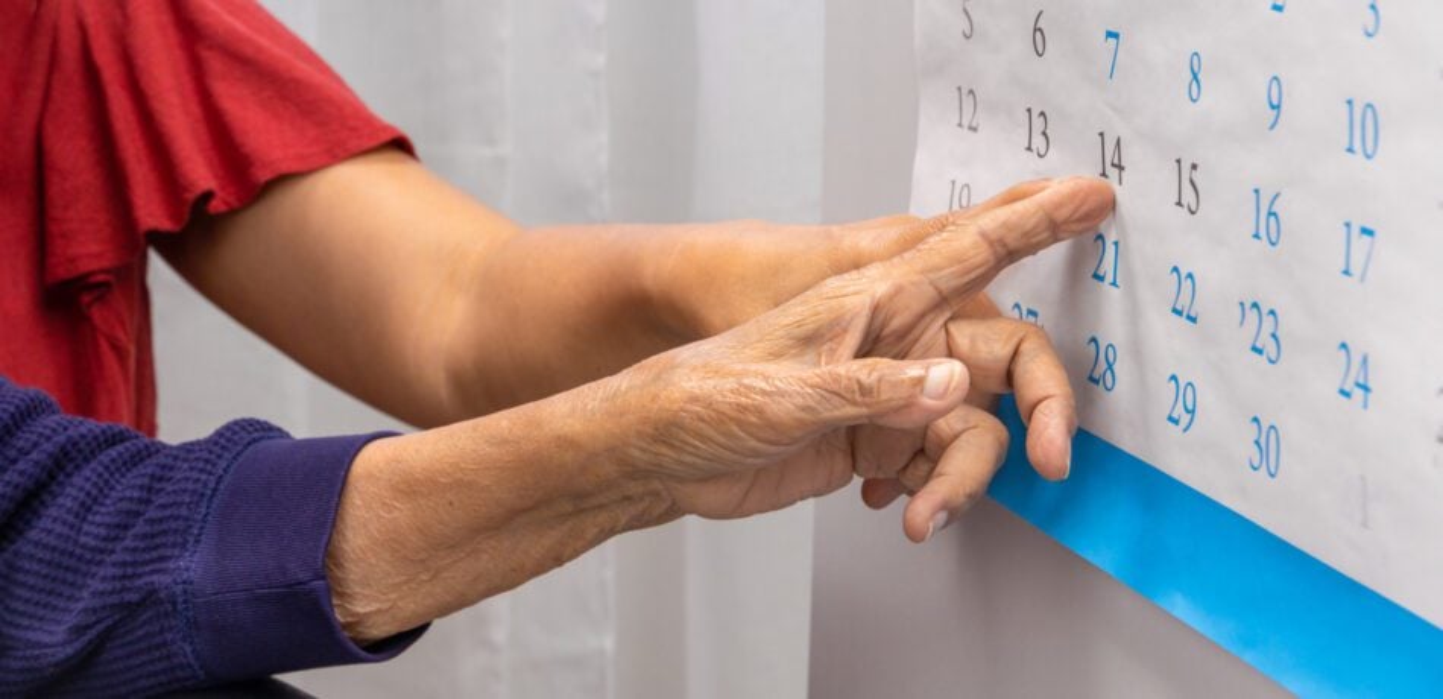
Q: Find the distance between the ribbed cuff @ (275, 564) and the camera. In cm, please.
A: The camera is 80.9 cm from the ribbed cuff @ (275, 564).
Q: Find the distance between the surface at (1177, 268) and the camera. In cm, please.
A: The camera is 75.0 cm from the surface at (1177, 268).
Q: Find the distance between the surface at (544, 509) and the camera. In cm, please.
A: The camera is 83.0 cm from the surface at (544, 509).
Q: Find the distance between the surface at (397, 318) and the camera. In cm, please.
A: The camera is 108.6 cm from the surface at (397, 318).
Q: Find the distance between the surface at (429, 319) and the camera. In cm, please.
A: The camera is 107.4 cm from the surface at (429, 319).
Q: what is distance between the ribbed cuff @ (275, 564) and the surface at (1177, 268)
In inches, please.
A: The distance is about 13.2 in.
